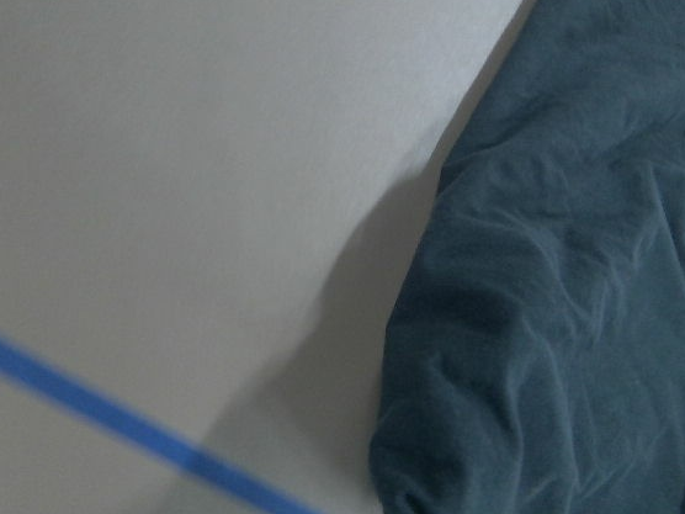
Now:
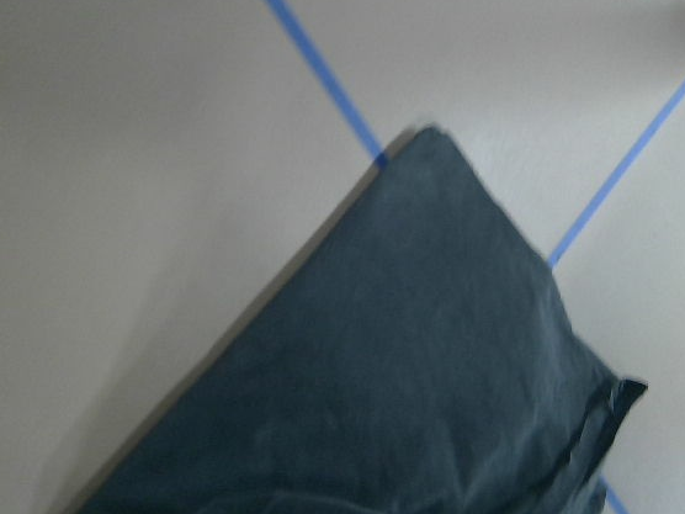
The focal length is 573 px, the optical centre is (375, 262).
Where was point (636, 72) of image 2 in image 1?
out of view
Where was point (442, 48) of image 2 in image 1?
out of view
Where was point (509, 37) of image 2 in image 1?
out of view
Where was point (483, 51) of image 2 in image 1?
out of view
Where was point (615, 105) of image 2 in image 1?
out of view
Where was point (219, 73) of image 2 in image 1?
out of view
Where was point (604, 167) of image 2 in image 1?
out of view
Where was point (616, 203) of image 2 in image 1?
out of view
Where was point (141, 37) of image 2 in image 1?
out of view
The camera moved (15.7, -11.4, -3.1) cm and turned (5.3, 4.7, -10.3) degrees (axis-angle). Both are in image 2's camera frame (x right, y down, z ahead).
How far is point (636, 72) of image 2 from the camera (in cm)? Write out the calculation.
In image 1: out of view, so can't triangulate
Estimated depth: about 48.8 cm
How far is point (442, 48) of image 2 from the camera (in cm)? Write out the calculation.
In image 1: out of view, so can't triangulate
Estimated depth: about 37.9 cm
